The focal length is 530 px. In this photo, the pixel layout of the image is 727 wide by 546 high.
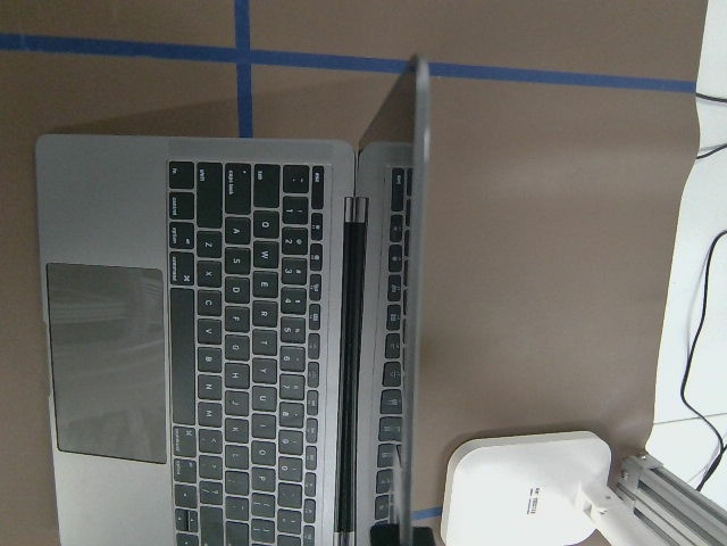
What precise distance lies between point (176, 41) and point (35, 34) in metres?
0.086

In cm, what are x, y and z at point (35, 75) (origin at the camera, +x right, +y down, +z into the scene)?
(-21.2, -12.9, 33.9)

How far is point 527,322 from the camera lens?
47.5cm

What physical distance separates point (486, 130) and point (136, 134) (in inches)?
10.34

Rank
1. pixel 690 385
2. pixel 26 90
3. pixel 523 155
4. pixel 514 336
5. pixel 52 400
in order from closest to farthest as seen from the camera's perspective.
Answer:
1. pixel 26 90
2. pixel 52 400
3. pixel 523 155
4. pixel 514 336
5. pixel 690 385

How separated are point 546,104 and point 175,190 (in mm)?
300

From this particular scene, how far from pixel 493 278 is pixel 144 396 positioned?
0.971 feet

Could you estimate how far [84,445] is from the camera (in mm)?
395

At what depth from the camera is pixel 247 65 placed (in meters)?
0.369

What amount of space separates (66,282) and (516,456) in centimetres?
40.4

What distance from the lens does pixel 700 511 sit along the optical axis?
18.03 inches

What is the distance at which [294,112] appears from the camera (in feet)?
1.255

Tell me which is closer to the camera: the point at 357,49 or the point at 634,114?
the point at 357,49

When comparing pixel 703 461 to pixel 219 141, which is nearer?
pixel 219 141

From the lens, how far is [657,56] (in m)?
0.448

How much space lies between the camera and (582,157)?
45.2 cm

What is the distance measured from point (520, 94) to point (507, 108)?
0.016 meters

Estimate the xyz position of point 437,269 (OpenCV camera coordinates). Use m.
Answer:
(0.062, -0.005, 0.441)

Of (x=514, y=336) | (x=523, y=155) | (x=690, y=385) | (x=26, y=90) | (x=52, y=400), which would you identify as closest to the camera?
(x=26, y=90)

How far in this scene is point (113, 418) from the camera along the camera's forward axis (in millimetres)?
393

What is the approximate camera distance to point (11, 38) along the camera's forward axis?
1.087 feet

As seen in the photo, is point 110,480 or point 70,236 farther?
point 110,480

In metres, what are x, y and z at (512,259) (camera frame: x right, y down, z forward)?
(0.129, -0.013, 0.457)
